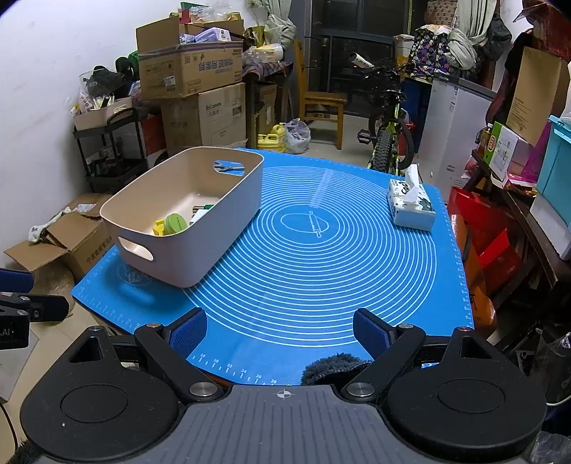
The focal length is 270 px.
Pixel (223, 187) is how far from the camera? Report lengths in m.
About 0.580 m
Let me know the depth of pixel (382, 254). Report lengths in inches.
About 18.5 in
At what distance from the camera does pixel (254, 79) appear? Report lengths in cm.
About 119.2 cm
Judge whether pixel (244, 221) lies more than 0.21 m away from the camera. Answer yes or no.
Yes
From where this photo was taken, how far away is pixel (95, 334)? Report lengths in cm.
About 7.5 cm
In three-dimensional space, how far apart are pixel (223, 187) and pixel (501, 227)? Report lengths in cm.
About 113.3 cm
